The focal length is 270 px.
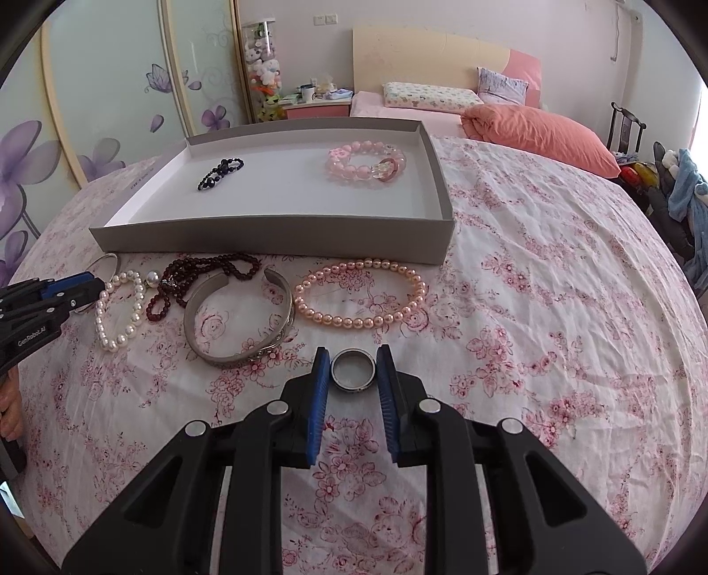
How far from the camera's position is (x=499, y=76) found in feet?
4.30

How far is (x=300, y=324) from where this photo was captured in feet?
0.47

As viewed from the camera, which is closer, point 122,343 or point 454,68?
point 122,343

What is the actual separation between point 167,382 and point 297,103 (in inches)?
77.47

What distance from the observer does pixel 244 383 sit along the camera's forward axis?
0.12 metres

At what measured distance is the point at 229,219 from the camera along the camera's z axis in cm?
15.1

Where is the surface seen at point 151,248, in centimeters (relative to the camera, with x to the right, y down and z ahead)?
(-17.0, -3.2, 18.3)

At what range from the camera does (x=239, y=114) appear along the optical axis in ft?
5.54

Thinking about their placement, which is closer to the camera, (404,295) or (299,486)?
(299,486)

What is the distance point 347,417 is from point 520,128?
113.0 centimetres

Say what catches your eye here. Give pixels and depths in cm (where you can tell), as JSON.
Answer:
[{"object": "shallow grey tray", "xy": [275, 237], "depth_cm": 16.1}, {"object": "silver cuff", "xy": [239, 319], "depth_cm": 14.6}, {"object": "steel ring", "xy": [353, 369]}, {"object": "peach pearl strand", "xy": [361, 293]}, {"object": "pink bead bracelet", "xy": [366, 166]}, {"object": "black bead bracelet", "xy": [220, 173]}]

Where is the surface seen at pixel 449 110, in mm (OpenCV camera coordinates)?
(587, -1080, 1338)

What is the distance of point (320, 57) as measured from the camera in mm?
1497

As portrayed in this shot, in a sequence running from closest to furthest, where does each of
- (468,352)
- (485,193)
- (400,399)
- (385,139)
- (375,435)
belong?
(400,399), (375,435), (468,352), (485,193), (385,139)

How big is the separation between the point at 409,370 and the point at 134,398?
15.7cm

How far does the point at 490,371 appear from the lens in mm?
120

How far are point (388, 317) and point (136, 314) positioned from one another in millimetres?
165

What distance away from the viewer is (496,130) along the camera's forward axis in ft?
2.60
